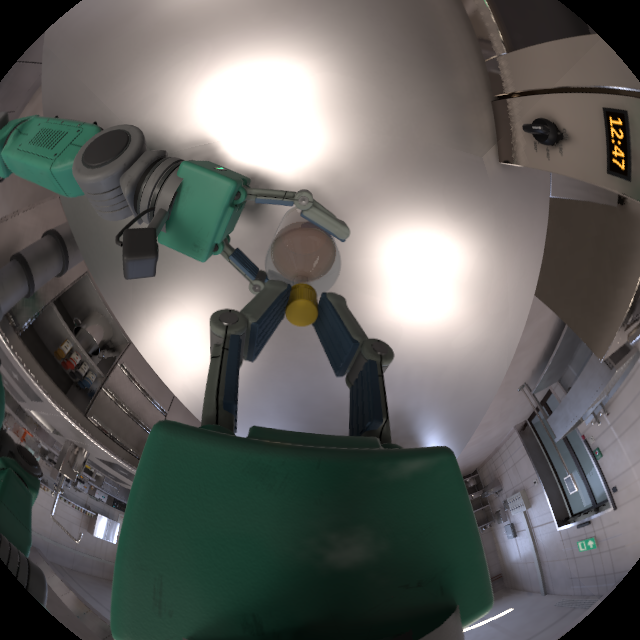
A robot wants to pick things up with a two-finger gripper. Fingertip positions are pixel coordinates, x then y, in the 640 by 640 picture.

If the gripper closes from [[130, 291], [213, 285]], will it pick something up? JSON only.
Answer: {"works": false, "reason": "misses"}

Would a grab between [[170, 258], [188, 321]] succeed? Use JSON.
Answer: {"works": false, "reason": "finger_hits_object"}

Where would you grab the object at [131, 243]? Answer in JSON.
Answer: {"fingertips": [[145, 209], [162, 279]]}

